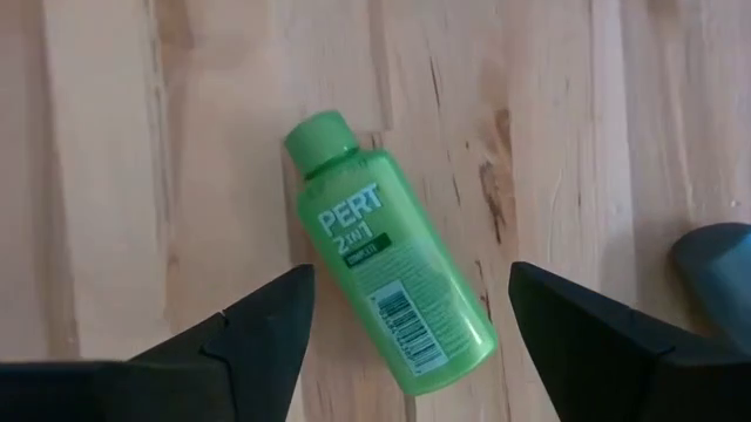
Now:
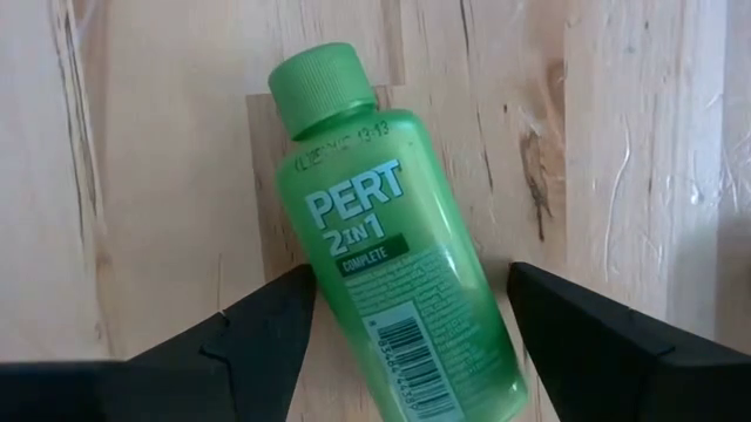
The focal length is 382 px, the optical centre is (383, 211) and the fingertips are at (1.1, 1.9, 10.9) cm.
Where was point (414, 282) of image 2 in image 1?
[398, 265]
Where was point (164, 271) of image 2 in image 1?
[217, 269]
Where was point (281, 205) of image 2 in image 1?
[301, 223]
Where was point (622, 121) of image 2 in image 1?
[554, 153]
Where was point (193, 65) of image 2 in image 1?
[244, 120]
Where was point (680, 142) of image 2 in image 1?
[598, 168]
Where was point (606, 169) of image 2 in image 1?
[544, 188]
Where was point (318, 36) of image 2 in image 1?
[330, 99]
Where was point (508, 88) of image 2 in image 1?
[469, 130]
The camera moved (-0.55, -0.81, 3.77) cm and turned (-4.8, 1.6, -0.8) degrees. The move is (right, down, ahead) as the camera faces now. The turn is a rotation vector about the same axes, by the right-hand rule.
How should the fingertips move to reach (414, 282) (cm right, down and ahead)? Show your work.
Same point in image 1: (398, 265)
Lens distortion: small
With the camera's turn undone = (398, 265) rotated by (4.8, -1.6, 0.8) degrees = (387, 233)
Parallax in y = 233 - 282 = -49 px
Pixels from centre = 233 - 211 = 22 px
Depth = (focal length * move down - pixels from centre * move ahead) / parallax = (382 * (-0.81) - 22 * 3.77) / (-49) = (-309.42 - 82.94) / (-49) = -392.36 / (-49) = 8.0 cm
Right of the camera = (x - centre x) * depth / focal length = (414 - 383) * 8.0 / 382 = 0.6 cm
Down from the camera = (y - centre y) * depth / focal length = (282 - 211) * 8.0 / 382 = 1.5 cm
From the fingertips = (right, down, depth) - fingertips = (0.6, 1.5, 8.0) - (1.1, 1.9, 10.9) = (-0.5, -0.4, -2.9) cm
Between the fingers? maybe
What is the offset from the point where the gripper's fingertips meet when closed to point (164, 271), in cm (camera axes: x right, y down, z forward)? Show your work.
Same point in image 1: (217, 269)
Lens distortion: small
With the camera's turn undone = (217, 269) rotated by (4.8, -1.6, 0.8) degrees = (205, 235)
Parallax in x = 205 - 164 = 41 px
Pixels from centre = 205 - 383 = -178 px
Depth = (focal length * move right - pixels from centre * move ahead) / parallax = (382 * (-0.55) - (-178) * 3.77) / 41 = (-210.1 - (-671.06)) / 41 = 460.96 / 41 = 11.2 cm
Right of the camera = (x - centre x) * depth / focal length = (164 - 383) * 11.2 / 382 = -6.4 cm
Down from the camera = (y - centre y) * depth / focal length = (271 - 211) * 11.2 / 382 = 1.8 cm
From the fingertips = (right, down, depth) - fingertips = (-6.4, 1.8, 11.2) - (1.1, 1.9, 10.9) = (-7.5, -0.1, 0.3) cm
Between the fingers? no
